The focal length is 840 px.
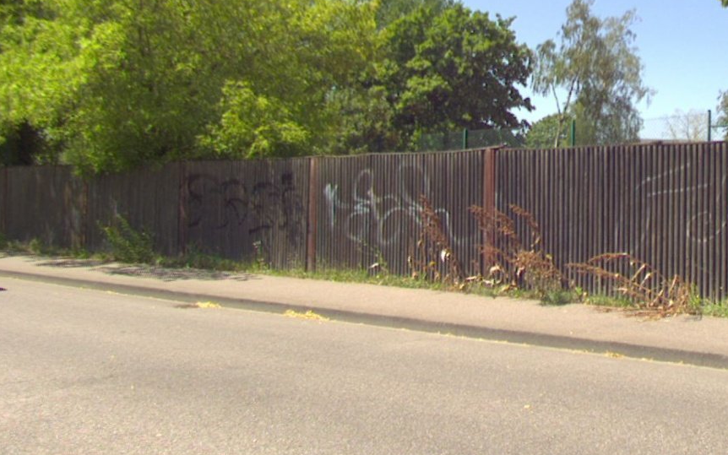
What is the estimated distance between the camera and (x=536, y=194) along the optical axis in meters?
11.7

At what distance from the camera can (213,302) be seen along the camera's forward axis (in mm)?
12908

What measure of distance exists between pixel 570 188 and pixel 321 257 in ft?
17.2

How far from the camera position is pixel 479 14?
6529cm

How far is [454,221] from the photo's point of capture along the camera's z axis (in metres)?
12.8

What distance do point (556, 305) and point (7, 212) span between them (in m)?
17.4

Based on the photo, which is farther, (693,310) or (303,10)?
(303,10)

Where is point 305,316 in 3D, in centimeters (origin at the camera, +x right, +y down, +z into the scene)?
(-71, 112, 1145)

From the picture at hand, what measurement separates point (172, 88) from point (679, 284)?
1227cm

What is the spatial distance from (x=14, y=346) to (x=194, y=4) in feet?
32.1

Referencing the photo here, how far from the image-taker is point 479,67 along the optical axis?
68.4 metres

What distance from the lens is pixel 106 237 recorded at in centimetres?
1825

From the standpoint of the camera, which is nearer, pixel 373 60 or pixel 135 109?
pixel 135 109

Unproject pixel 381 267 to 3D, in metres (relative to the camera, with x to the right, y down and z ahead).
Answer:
(0.32, 0.62, 13.72)

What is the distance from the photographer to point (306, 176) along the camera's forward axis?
15.3m

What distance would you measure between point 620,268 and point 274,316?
4.65m

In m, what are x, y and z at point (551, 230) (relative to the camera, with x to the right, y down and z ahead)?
(2.60, 0.05, 11.47)

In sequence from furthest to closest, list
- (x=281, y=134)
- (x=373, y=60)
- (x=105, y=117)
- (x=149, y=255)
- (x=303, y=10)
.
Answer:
(x=373, y=60) → (x=303, y=10) → (x=149, y=255) → (x=105, y=117) → (x=281, y=134)

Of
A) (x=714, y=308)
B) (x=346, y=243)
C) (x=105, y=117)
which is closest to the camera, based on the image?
(x=714, y=308)

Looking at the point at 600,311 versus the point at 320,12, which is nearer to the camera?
the point at 600,311

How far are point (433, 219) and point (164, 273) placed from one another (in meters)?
6.25

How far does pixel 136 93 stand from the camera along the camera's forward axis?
18693mm

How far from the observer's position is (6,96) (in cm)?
1639
